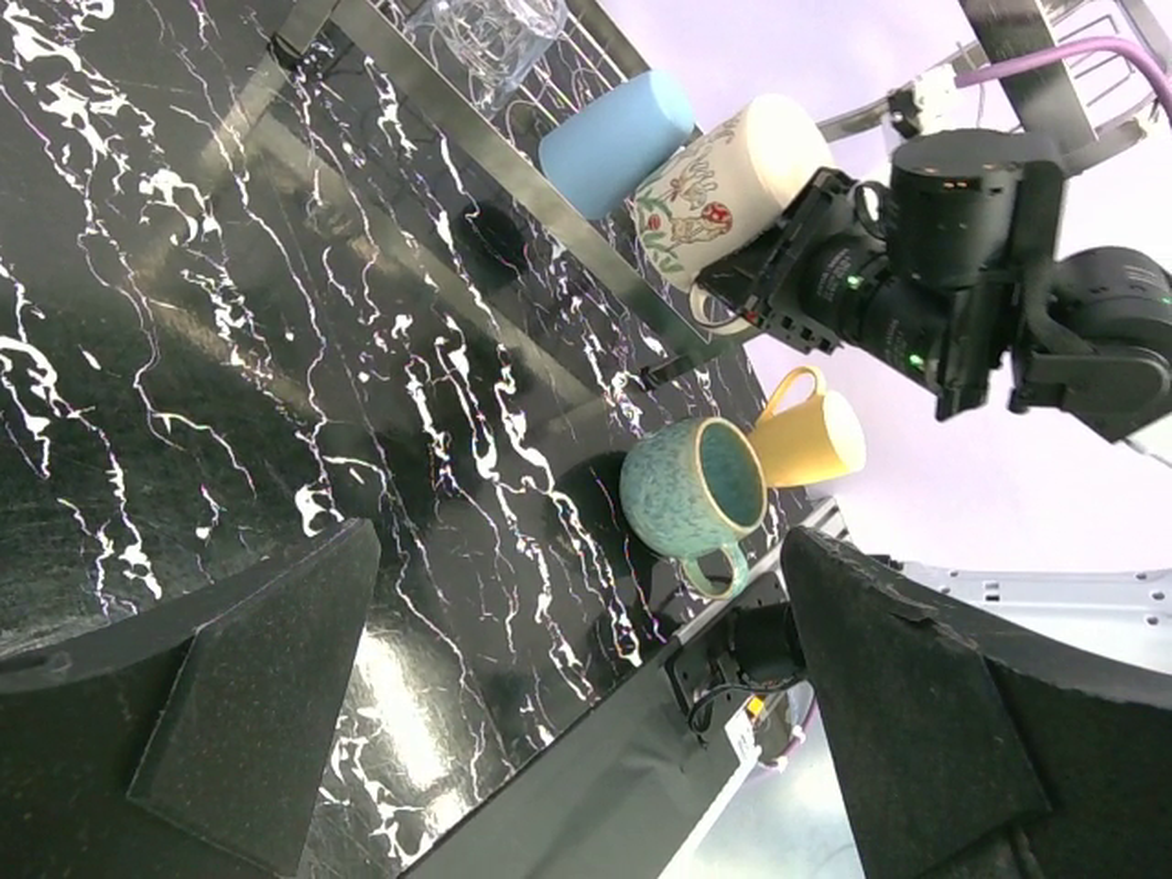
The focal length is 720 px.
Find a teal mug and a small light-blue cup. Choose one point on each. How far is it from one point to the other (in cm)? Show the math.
Teal mug: pixel (693, 480), depth ≈ 51.6 cm
Small light-blue cup: pixel (608, 147), depth ≈ 51.8 cm
Offset in the image plane ≈ 25.0 cm
Depth offset = 51.8 − 51.6 = 0.2 cm
Distance = √(offset in the image plane² + depth offset²) = √(25.0² + 0.2²) = 25.0 cm
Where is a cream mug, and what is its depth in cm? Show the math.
Position in the image: (718, 193)
Opposite edges: (645, 248), (814, 122)
Apparent size = √((814 − 645)² + (248 − 122)²) = 211 px
True size ≈ 13.9 cm
Depth = focal length × true size / apparent size = 720 × 13.9 / 211 = 47.4 cm
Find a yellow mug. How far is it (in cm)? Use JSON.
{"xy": [812, 440], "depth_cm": 67.5}
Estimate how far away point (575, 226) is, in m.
0.531
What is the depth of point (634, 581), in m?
0.559
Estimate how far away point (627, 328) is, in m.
0.666
